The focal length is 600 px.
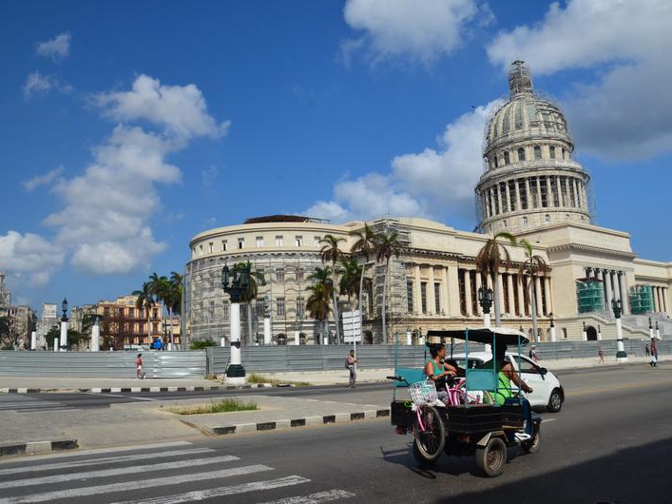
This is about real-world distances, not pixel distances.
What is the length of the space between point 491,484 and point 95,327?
37967 millimetres

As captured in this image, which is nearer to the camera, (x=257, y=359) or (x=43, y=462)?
(x=43, y=462)

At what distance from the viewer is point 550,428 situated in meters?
11.6

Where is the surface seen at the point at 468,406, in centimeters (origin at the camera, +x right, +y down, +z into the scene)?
(165, 193, 755)

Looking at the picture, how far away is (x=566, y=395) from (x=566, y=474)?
11.8 m

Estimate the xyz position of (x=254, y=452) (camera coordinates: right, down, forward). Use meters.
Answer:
(-1.29, 3.15, 9.47)

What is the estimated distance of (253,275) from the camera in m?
71.3

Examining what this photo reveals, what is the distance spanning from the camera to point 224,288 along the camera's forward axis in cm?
3026

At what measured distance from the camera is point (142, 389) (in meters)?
25.8

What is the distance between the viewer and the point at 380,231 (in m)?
70.4

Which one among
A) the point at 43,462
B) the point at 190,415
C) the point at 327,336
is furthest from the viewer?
the point at 327,336

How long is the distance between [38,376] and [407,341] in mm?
27777

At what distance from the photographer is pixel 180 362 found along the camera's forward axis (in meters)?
32.2

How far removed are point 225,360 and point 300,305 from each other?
142 ft

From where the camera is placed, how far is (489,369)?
827cm

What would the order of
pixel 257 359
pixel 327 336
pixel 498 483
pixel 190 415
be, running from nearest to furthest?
pixel 498 483, pixel 190 415, pixel 257 359, pixel 327 336

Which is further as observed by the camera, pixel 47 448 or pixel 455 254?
pixel 455 254

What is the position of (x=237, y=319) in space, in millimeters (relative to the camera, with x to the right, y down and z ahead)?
(-4848, 3338, 29489)

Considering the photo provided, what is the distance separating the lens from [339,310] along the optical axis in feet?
250

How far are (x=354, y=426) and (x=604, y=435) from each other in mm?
4810

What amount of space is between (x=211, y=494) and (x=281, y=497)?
2.65 feet

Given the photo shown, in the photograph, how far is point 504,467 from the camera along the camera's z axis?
796 cm

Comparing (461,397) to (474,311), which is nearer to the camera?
(461,397)
